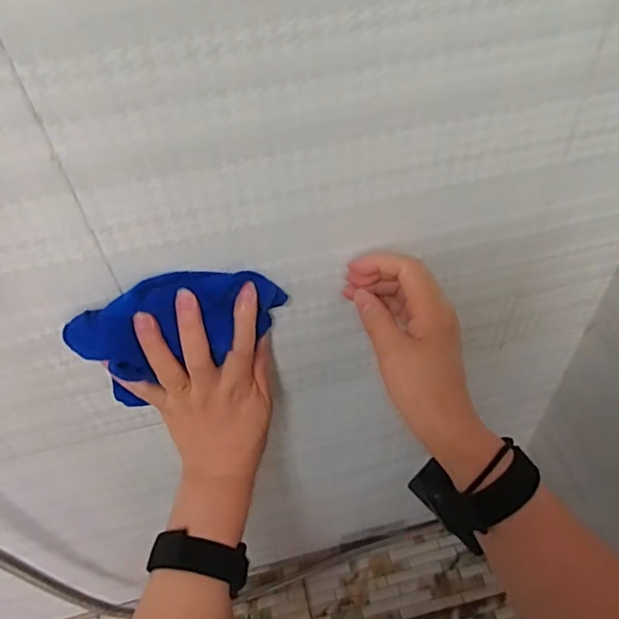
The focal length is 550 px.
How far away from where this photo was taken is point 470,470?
34.2cm

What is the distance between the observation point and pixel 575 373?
56.0 centimetres

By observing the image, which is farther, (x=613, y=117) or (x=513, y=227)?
(x=513, y=227)

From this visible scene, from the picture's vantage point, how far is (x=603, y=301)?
49.3 cm

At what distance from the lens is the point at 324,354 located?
45.8 cm

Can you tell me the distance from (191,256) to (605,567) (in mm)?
336

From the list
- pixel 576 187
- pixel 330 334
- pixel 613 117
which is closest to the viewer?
pixel 613 117

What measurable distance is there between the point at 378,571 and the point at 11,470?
1.789 ft

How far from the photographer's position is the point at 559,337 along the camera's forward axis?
559 millimetres

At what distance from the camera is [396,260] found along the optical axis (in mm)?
362

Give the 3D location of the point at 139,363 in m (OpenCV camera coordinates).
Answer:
(-0.111, 0.035, 0.360)

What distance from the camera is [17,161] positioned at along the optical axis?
0.905 feet

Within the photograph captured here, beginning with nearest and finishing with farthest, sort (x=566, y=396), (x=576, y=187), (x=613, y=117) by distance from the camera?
(x=613, y=117) < (x=576, y=187) < (x=566, y=396)

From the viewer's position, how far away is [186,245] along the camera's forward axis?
1.330 ft

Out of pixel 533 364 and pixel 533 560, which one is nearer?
pixel 533 560

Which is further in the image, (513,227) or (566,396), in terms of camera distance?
(566,396)

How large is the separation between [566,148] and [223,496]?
0.328 m

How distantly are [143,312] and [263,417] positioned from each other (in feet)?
0.413

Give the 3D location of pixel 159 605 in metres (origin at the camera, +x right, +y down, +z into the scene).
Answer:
(-0.092, 0.181, 0.339)

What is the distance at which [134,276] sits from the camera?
41.1 cm

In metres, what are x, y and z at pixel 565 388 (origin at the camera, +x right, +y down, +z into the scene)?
(0.269, 0.083, 0.582)

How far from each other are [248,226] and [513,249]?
0.658 feet

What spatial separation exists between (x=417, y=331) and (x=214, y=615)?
0.723 ft
